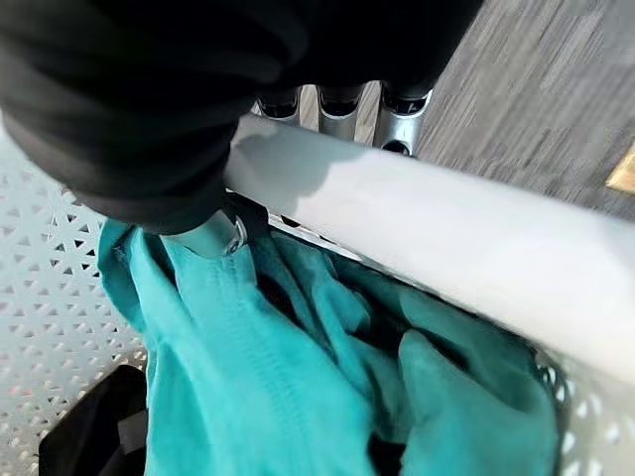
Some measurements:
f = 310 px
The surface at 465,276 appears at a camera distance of 81 mm.
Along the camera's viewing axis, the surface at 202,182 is 78 mm out.
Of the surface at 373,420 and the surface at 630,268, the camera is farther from the surface at 373,420.
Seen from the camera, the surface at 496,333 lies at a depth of 104 mm.
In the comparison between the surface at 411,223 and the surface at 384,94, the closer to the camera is the surface at 411,223.
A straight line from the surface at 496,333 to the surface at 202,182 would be 103 mm long.
